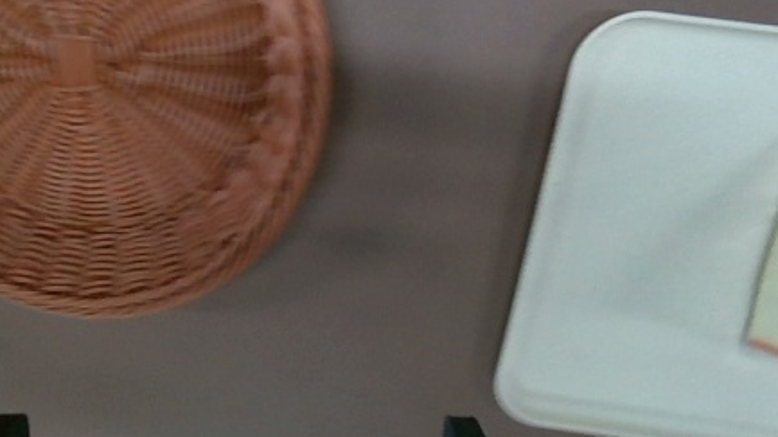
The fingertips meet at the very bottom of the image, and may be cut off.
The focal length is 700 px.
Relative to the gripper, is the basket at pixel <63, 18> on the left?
Yes.
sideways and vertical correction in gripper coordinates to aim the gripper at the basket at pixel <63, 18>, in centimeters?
You'd move 11.9 centimeters left and 11.5 centimeters up.
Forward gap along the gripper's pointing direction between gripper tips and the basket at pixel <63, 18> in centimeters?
About 26.0 centimeters, forward only.
